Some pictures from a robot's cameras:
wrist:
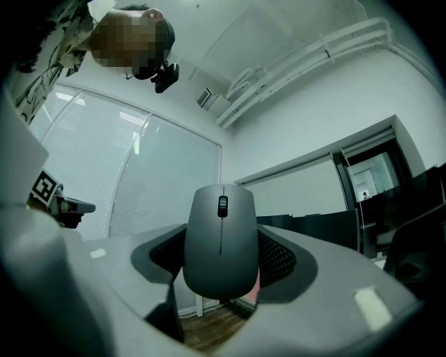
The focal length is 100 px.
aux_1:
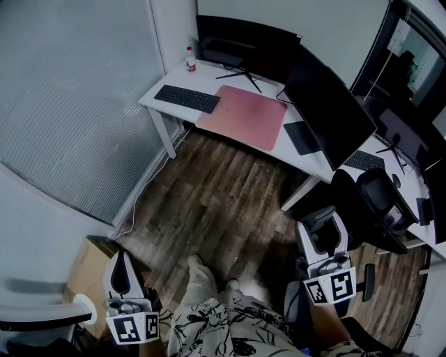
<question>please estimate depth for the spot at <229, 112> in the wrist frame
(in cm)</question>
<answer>158.1 centimetres</answer>
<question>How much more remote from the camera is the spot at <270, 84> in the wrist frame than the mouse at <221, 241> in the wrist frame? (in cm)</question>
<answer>107.9 centimetres</answer>
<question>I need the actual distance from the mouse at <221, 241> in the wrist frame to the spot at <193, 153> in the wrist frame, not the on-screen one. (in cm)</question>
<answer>141.6 centimetres</answer>
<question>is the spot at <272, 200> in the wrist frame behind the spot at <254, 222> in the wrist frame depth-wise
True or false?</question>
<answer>true</answer>
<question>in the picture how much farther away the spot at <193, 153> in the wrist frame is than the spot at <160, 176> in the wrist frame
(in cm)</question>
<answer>34.8 centimetres</answer>
